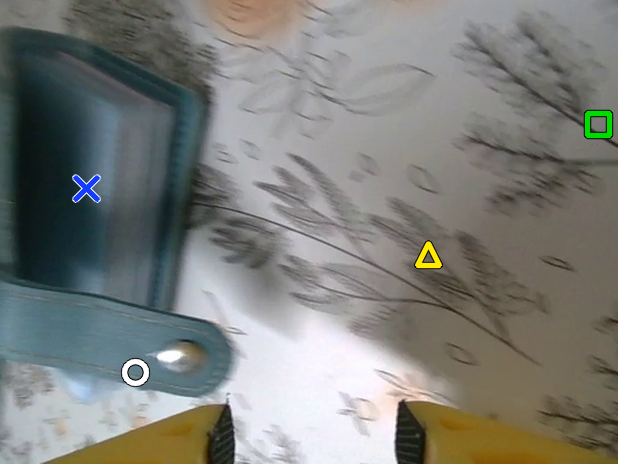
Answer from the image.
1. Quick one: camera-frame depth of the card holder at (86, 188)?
0.119 meters from the camera.
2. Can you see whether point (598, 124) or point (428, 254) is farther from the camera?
It would be point (428, 254).
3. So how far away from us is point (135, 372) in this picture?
0.112 meters from the camera.
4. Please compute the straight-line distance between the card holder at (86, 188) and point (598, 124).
Somewhere around 0.113 meters.
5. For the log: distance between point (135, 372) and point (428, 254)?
approx 0.075 meters
